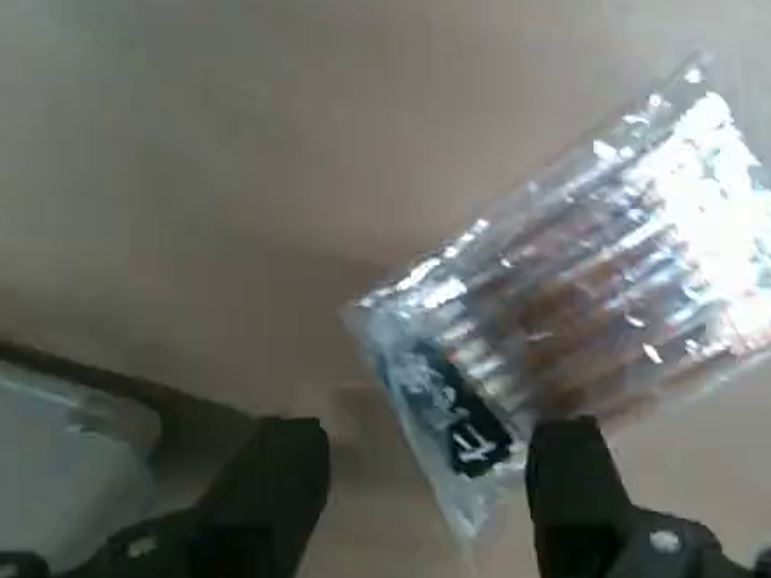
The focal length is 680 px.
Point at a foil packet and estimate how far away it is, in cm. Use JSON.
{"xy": [640, 271], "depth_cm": 16.8}
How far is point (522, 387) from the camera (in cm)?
17.7
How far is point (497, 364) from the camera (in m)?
0.175
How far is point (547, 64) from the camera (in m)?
0.152
